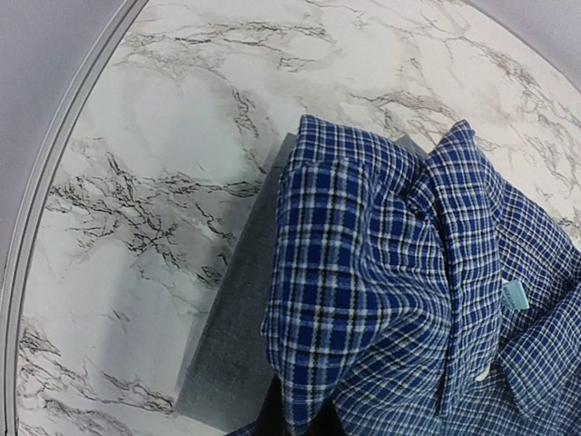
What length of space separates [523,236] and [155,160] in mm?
237

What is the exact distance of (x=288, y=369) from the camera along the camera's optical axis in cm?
6.7

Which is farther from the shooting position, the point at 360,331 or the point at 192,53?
the point at 192,53

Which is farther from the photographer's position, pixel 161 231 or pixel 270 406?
pixel 161 231

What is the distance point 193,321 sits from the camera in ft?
0.623

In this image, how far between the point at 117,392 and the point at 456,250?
23.2 centimetres

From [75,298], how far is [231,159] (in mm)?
152

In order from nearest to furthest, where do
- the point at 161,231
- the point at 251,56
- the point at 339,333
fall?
1. the point at 339,333
2. the point at 161,231
3. the point at 251,56

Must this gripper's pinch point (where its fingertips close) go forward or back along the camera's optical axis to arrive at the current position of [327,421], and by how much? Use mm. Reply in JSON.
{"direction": "back", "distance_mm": 31}

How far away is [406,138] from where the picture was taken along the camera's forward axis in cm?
22.6

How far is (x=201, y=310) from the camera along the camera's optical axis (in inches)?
7.53

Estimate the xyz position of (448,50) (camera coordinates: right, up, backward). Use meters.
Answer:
(0.155, 0.176, -0.250)

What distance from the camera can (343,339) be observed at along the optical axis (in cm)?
6.8

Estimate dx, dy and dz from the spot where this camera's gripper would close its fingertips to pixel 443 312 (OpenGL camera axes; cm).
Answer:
(4.9, 2.3, 0.0)

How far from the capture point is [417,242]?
0.323 feet

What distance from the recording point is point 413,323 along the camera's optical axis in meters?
0.085

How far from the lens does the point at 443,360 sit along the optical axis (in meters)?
0.095

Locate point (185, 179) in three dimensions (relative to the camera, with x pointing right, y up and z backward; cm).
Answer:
(-7.5, 3.0, -19.8)

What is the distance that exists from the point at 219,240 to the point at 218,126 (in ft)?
0.262

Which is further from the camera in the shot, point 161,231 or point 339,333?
point 161,231

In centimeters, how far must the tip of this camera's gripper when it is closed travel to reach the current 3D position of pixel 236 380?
11.8

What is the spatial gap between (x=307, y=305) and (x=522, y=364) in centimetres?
13.5

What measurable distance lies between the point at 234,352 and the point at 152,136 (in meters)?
0.161

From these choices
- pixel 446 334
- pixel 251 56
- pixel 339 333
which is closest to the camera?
pixel 339 333

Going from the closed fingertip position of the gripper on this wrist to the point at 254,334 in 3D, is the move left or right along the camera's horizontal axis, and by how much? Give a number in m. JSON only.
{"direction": "left", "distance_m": 0.029}

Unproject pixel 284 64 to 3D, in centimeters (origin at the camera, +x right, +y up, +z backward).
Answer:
(-0.9, 12.5, -21.8)

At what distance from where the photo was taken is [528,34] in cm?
28.2
